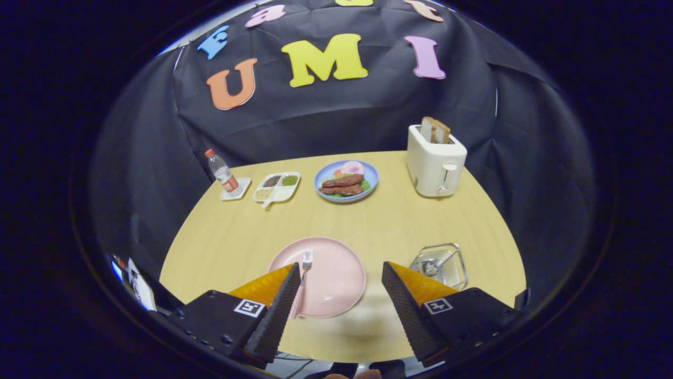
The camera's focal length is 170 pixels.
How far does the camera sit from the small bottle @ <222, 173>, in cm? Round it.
Approximately 46cm
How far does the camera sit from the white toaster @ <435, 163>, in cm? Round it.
Approximately 35cm
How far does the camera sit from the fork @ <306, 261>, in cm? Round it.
Approximately 32cm
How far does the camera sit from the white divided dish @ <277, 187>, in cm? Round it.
Approximately 52cm
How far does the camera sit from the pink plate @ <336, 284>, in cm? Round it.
Approximately 27cm
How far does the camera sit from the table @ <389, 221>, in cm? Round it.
Approximately 39cm
